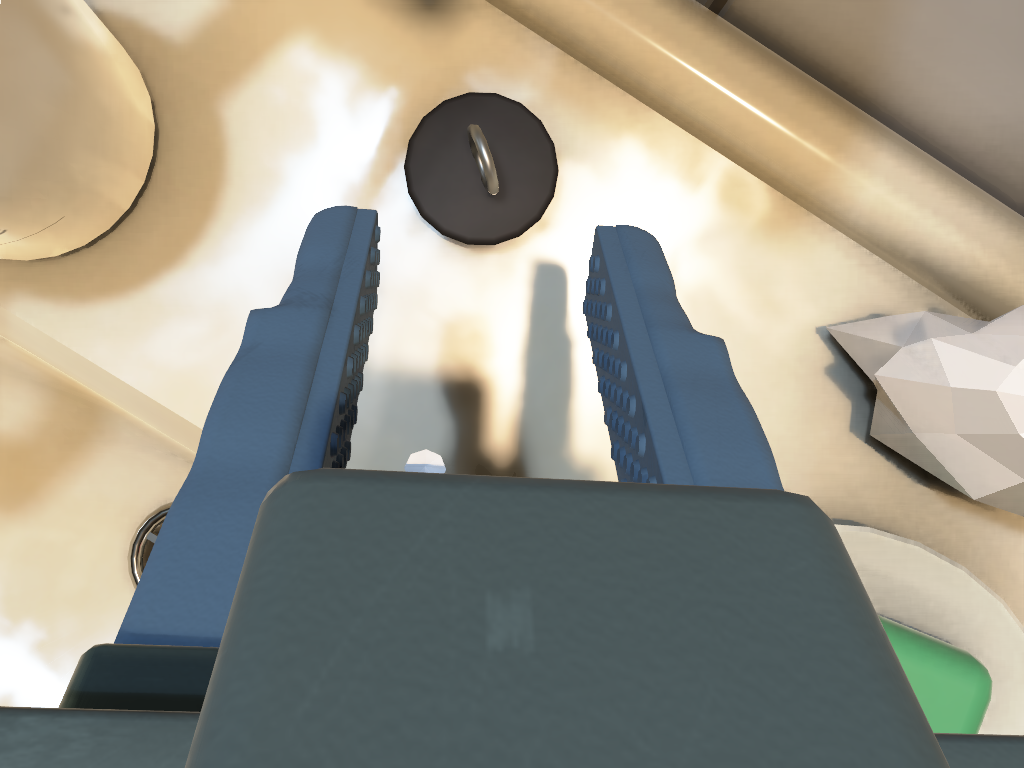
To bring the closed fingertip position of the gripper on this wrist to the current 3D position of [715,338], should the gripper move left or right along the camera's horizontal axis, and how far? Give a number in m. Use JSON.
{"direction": "right", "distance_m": 0.033}

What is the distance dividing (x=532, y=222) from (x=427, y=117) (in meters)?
0.039

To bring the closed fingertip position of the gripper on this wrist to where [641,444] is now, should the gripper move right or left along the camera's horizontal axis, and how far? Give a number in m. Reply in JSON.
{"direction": "right", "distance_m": 0.021}

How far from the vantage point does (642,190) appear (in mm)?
262

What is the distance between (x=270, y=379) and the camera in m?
0.113

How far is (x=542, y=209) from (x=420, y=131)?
0.124 ft

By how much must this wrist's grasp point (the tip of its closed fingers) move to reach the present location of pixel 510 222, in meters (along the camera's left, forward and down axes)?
(-0.005, 0.081, -0.020)

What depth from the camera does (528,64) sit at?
261 millimetres

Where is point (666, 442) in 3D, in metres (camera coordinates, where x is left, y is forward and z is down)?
(-0.018, 0.111, 0.007)

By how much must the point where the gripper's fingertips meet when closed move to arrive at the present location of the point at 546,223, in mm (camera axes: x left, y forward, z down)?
(-14, 93, -22)

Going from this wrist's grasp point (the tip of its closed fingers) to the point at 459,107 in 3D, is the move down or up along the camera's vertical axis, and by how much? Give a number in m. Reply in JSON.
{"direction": "up", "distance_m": 0.051}

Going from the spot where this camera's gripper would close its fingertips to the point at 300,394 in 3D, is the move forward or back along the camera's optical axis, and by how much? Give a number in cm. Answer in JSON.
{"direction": "back", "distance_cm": 5.6}

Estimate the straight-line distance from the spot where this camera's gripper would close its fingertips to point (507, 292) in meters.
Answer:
0.092

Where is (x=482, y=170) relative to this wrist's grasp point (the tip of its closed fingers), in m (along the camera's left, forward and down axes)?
(0.003, 0.080, -0.034)

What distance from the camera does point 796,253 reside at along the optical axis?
0.869 ft

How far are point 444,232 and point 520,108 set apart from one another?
0.038m

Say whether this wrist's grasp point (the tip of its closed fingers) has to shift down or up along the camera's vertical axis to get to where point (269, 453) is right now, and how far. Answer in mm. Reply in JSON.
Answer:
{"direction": "down", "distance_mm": 29}

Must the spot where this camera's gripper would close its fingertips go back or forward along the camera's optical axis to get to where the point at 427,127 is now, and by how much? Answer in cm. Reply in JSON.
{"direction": "forward", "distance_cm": 8.0}

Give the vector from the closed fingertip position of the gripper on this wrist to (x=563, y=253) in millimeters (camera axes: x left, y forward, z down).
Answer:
(-19, 93, -14)

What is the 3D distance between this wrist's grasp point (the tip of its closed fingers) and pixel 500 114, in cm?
9.5
